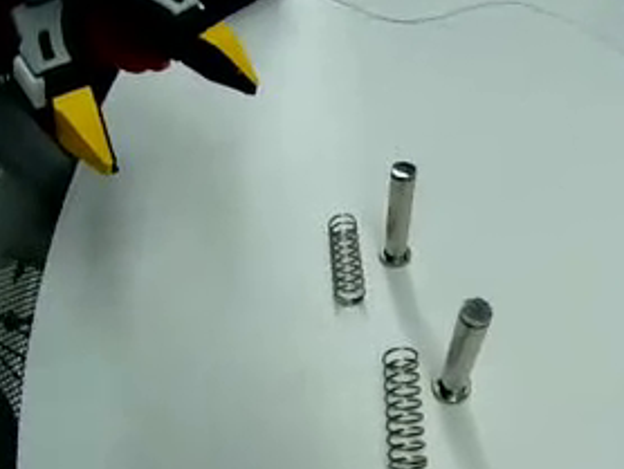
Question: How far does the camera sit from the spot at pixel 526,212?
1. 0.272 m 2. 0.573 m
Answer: 1

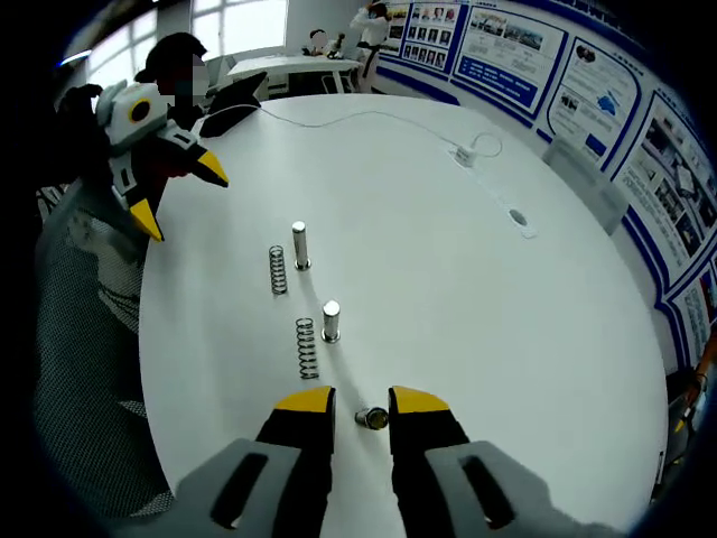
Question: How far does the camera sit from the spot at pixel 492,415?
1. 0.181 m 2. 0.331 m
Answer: 1

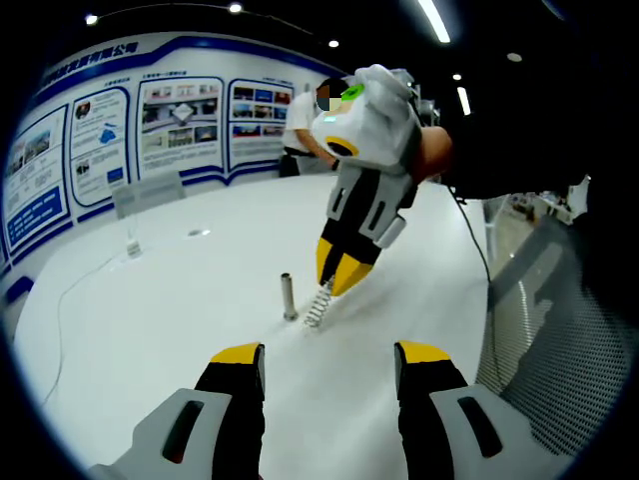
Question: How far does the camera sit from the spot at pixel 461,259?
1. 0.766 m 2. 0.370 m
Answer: 2

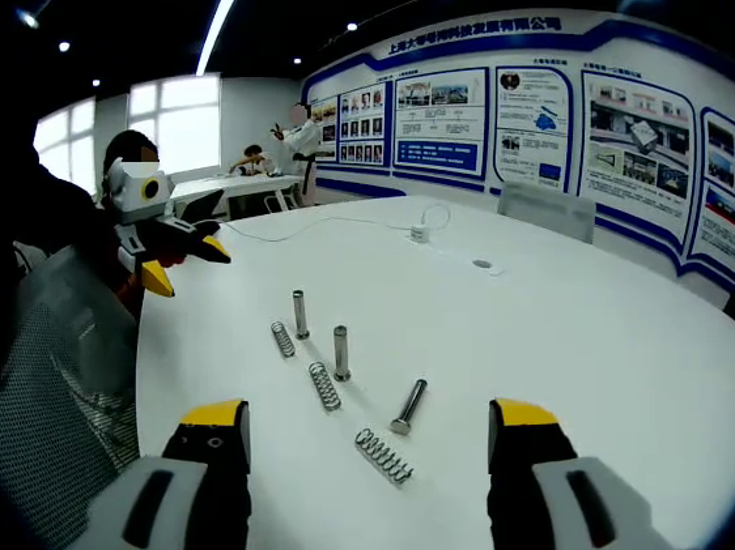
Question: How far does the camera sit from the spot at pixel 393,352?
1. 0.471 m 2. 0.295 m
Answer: 2

